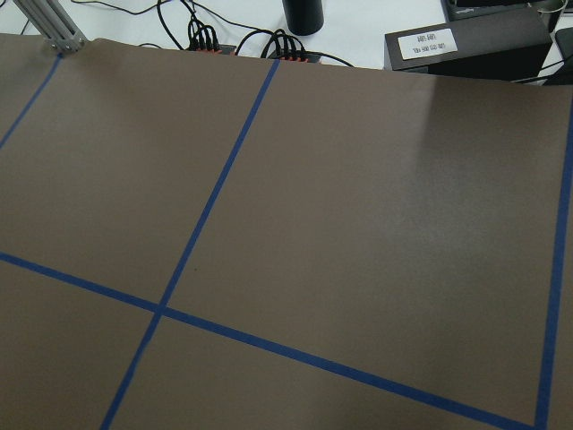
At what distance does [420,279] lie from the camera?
0.437 metres

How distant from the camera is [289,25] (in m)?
0.784

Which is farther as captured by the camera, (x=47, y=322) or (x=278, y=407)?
(x=47, y=322)

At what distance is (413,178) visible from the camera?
0.491 m

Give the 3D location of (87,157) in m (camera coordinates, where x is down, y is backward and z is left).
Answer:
(-0.082, -0.601, 0.290)

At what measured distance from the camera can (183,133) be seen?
23.16 inches

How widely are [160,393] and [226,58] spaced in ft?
1.565

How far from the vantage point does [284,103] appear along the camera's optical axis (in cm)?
57.9

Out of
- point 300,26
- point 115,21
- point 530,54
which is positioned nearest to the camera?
point 530,54

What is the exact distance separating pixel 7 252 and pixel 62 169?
13.4 centimetres

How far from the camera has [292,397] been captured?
40.9 cm

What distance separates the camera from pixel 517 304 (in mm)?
410

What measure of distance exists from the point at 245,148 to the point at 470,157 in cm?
28.2

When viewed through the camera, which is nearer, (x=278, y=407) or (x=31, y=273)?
(x=278, y=407)

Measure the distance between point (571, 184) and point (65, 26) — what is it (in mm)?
784

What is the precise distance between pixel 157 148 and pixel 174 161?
3.9 cm

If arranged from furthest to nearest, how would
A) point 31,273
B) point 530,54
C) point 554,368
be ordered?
point 530,54
point 31,273
point 554,368

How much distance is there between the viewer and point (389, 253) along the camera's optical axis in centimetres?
45.6

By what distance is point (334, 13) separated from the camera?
31.05 inches

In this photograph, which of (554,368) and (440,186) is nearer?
(554,368)

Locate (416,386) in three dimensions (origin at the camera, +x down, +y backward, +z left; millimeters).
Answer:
(165, -394, -124)

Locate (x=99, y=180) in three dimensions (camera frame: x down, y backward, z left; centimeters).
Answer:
(-4.6, -57.8, 26.2)

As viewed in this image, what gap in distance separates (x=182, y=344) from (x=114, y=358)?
0.263 ft
